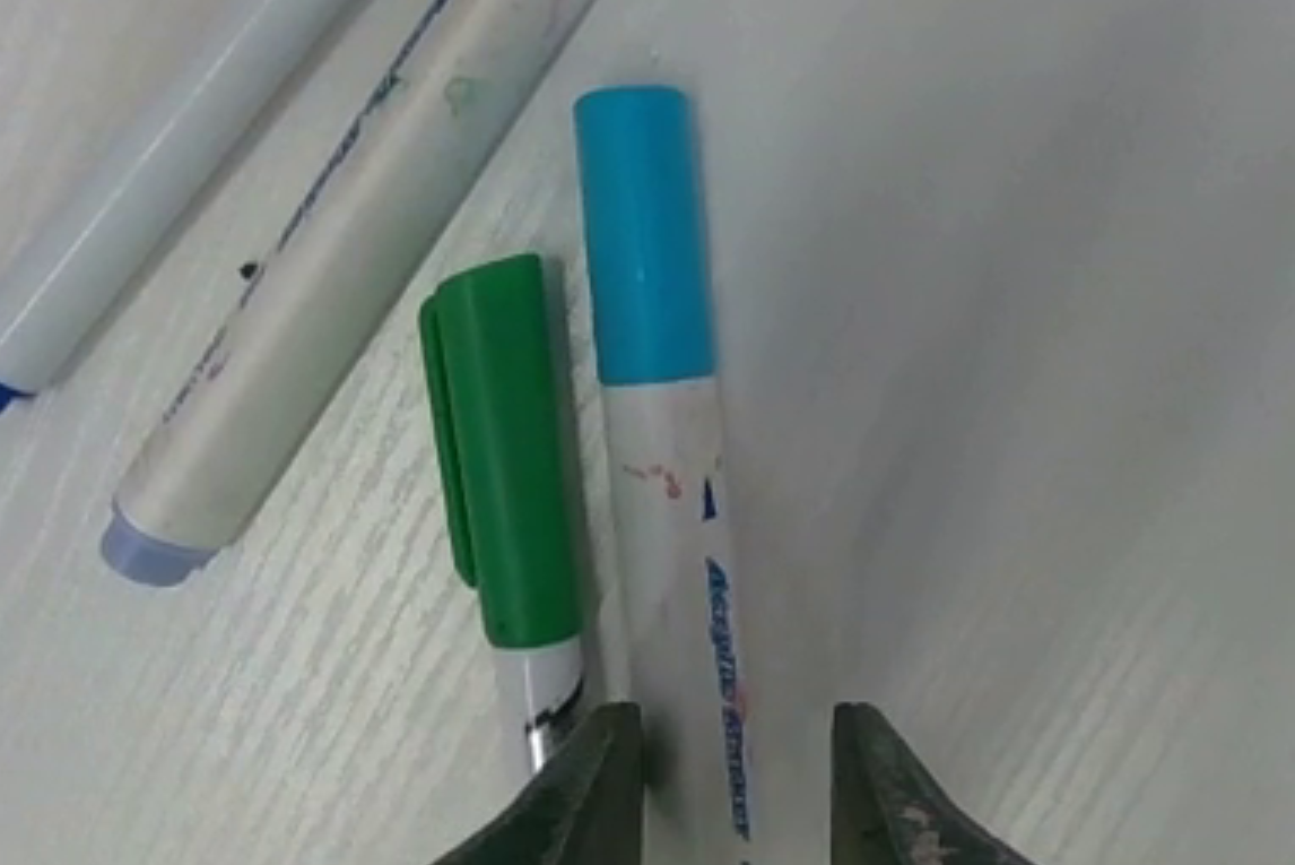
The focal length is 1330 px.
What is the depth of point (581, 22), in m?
0.140
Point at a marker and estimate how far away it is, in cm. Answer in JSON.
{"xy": [405, 167], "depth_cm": 13.5}
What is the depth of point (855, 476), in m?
0.151
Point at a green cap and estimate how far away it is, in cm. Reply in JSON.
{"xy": [486, 320], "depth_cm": 13.8}
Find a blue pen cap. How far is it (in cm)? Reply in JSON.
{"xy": [645, 228], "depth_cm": 13.7}
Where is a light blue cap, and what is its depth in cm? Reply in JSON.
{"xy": [157, 564], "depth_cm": 14.3}
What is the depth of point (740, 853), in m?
0.152
